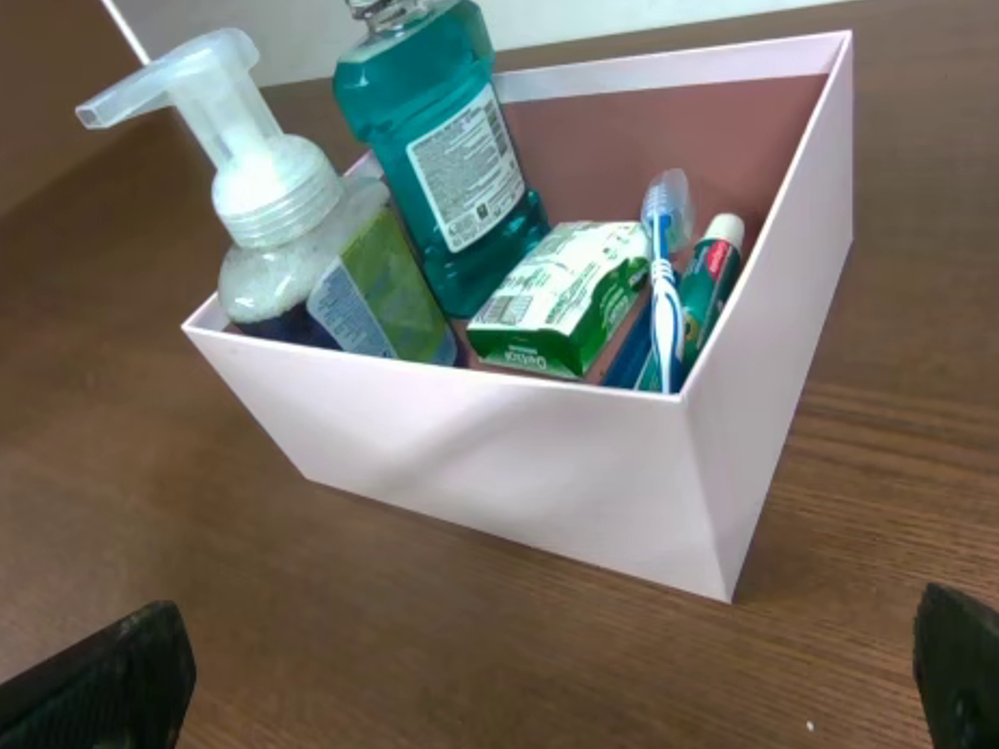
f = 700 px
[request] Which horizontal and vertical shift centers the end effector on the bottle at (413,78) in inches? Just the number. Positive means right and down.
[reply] [-1.9, -2.6]
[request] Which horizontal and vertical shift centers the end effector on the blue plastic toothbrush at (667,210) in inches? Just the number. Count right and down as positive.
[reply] [2.4, -0.5]
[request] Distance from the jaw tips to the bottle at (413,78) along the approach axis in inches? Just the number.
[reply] 9.5
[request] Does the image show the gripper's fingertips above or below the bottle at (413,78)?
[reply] below
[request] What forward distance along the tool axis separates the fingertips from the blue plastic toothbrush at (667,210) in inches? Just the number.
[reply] 9.4
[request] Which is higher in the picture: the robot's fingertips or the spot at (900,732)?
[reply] the robot's fingertips
